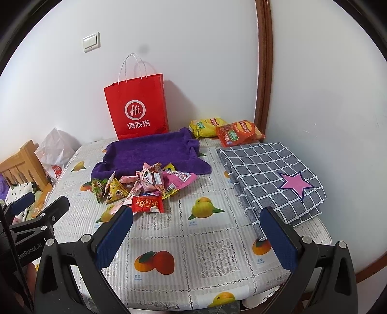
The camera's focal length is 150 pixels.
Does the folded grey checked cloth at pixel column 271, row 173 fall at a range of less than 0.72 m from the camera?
yes

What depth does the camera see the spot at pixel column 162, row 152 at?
Looks like 54.5 cm.

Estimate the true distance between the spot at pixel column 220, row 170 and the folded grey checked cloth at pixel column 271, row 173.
Approximately 15.8 cm.

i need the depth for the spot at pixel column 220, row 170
Roughly 46.3 cm.

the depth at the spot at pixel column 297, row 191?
Somewhere near 32.9 cm.

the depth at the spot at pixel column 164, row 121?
Depth: 57.7 cm.

